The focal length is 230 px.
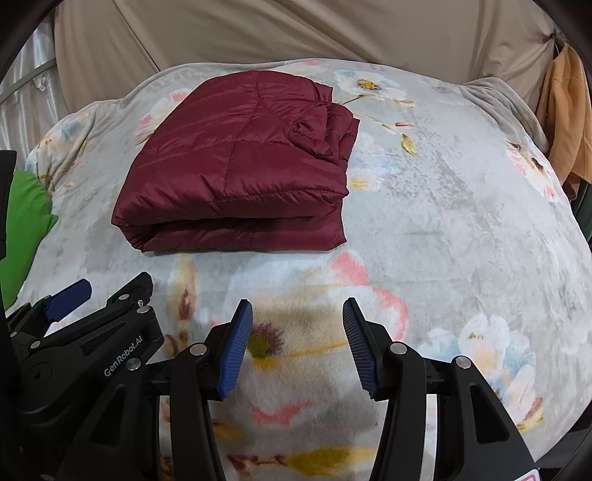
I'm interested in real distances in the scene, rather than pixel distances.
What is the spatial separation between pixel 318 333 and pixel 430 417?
0.436ft

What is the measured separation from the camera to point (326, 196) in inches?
6.58

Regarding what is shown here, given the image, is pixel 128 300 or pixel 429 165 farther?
pixel 429 165

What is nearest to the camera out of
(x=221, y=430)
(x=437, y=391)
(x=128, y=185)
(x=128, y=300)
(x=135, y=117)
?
(x=437, y=391)

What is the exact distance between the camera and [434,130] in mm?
355

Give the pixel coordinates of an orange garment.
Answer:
[566, 110]

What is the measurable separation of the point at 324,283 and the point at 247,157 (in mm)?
130

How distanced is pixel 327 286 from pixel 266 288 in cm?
5.6

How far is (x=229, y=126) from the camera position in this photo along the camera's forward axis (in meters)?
0.195

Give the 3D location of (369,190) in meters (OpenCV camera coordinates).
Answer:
(0.087, -0.077, 0.274)

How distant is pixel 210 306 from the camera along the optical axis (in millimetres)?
197

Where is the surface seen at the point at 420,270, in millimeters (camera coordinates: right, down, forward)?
(124, 20, 212)

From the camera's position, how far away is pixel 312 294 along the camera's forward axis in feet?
0.664

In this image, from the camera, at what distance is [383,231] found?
0.238 m

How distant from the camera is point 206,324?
0.616 feet

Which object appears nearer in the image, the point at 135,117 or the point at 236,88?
the point at 236,88

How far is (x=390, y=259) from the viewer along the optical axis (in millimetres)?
220

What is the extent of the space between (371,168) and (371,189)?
0.150 ft
